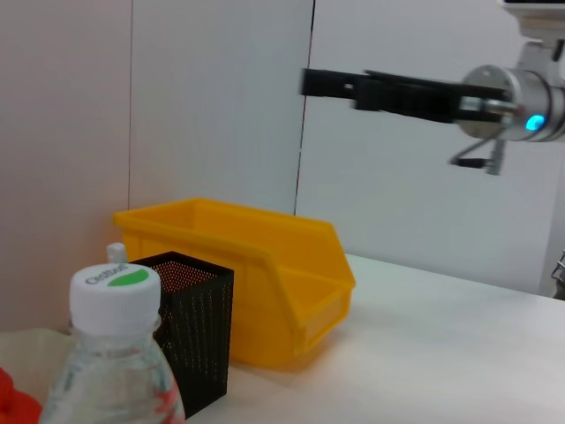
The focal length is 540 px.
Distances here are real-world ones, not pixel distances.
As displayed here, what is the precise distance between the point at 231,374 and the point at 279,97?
1.597 feet

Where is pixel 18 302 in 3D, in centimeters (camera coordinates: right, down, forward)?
(-23.5, 8.0, 49.3)

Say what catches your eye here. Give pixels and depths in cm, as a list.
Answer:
- trash can (265, 283): 47.3 cm
- pen holder (199, 327): 40.6 cm

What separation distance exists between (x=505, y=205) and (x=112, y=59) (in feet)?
1.91

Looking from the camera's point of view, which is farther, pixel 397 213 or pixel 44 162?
pixel 397 213

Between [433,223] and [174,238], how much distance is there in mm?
485

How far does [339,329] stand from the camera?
0.61 meters

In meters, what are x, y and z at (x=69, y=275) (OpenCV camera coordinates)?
(-0.207, 0.061, 0.541)

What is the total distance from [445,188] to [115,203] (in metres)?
0.51

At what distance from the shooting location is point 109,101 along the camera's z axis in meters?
0.55

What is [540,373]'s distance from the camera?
0.55 m

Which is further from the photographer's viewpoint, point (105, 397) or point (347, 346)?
point (347, 346)

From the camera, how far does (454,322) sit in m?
0.65

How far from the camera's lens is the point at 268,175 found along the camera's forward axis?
859 millimetres

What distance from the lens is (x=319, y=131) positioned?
91.6 cm

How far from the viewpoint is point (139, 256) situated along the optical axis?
21.22 inches

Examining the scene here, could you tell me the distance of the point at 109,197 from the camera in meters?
0.57
